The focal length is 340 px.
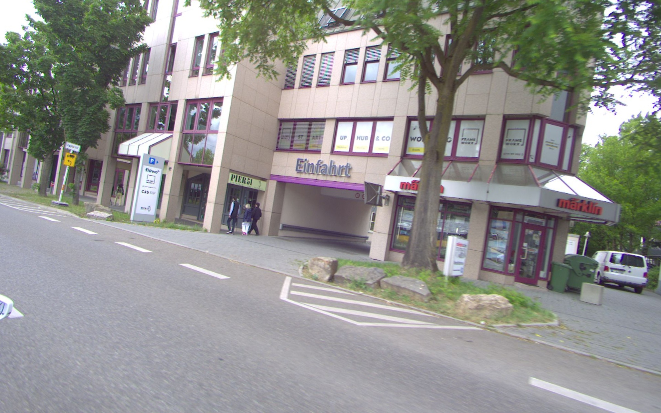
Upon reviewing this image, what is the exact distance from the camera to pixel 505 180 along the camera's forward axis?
12391 mm

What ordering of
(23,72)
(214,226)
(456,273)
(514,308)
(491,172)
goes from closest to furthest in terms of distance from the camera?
(514,308) → (456,273) → (491,172) → (214,226) → (23,72)

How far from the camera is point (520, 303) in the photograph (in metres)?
7.22

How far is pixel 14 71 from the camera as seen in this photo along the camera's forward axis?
56.5ft

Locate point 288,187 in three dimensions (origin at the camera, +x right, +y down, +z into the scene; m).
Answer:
(-2.49, -1.58, 19.40)

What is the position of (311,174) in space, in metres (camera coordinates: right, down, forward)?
(-1.05, -2.02, 17.21)

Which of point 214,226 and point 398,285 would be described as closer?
point 398,285

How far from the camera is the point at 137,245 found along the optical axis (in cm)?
931

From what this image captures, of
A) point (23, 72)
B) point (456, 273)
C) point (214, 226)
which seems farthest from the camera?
point (23, 72)

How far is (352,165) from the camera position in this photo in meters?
16.0

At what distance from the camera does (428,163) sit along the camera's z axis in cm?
914

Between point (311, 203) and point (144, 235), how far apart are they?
11226 mm

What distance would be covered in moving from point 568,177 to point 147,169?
17.1m

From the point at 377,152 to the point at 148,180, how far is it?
10.5 meters

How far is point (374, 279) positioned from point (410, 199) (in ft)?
26.0

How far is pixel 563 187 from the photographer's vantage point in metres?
12.3

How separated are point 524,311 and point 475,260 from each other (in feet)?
19.3

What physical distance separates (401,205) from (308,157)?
18.0ft

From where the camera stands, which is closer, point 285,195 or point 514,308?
point 514,308

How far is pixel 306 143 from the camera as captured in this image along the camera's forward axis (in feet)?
58.1

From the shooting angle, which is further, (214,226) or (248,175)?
(248,175)

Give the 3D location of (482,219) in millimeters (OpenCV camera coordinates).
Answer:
(5584, 126, 12569)

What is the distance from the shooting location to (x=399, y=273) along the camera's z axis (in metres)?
8.18
